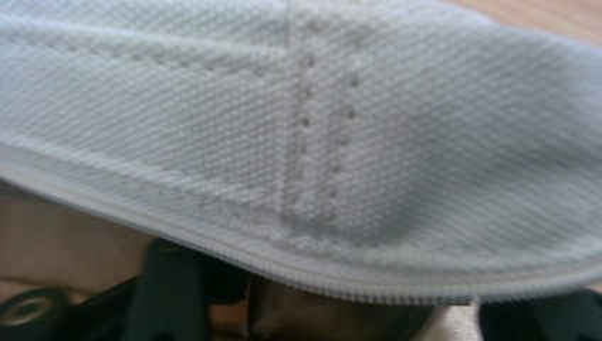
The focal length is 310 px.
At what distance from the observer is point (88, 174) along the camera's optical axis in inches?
2.74

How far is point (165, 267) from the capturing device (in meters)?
0.068

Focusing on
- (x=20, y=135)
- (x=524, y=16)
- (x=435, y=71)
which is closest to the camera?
(x=435, y=71)

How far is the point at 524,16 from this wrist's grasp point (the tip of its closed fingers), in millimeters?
142

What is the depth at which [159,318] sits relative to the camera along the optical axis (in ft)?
0.184

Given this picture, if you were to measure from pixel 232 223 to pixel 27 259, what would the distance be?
0.092m

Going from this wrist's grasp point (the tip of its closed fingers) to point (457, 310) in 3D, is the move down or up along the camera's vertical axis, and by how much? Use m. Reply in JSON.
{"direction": "down", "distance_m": 0.036}

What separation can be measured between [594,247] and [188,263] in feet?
0.262

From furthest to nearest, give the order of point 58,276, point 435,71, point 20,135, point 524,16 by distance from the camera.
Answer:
1. point 524,16
2. point 58,276
3. point 20,135
4. point 435,71

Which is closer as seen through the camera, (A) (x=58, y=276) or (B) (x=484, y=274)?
(B) (x=484, y=274)

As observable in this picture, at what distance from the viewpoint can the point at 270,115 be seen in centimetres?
5.9

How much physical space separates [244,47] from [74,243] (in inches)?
3.81

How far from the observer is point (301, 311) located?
0.302 feet

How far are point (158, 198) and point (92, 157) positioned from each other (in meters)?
0.019

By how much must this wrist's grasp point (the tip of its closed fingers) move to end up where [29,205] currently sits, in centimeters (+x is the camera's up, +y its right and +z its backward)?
(-0.6, -10.9, 0.0)

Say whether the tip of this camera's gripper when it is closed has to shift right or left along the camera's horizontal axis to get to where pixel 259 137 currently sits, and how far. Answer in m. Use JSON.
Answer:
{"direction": "left", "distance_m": 0.017}

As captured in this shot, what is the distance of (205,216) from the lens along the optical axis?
66 mm

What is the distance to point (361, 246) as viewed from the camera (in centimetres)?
6.0

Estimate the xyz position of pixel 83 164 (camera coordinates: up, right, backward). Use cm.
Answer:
(0.1, -5.0, -7.0)

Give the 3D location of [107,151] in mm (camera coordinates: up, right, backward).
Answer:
(4, -43, -69)

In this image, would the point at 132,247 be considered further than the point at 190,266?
Yes

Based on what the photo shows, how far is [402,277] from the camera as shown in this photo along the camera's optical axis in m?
0.058

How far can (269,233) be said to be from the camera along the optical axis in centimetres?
6.4

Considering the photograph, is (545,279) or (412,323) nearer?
(545,279)

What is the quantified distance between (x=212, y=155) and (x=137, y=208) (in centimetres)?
2.2

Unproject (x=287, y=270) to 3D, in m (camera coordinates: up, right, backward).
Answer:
(-0.020, -0.003, -0.060)

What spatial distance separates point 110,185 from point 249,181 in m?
0.033
